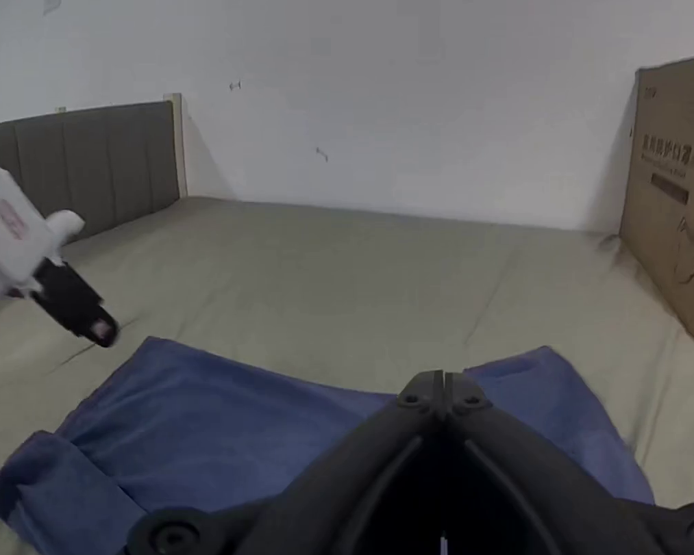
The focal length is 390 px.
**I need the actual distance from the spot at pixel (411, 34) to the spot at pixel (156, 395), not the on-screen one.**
About 103.5 centimetres apart.

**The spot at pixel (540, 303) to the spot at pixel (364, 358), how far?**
Best guess: 33.1 centimetres.

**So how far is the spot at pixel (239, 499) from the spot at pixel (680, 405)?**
The distance is about 50.9 centimetres.

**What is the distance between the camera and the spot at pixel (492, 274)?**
The spot at pixel (492, 274) sits about 74.2 centimetres away.

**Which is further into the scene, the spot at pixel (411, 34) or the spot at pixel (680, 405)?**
It's the spot at pixel (411, 34).

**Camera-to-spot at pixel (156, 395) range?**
About 45.7 centimetres from the camera.

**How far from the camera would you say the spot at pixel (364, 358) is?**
Estimated at 52.9 centimetres.

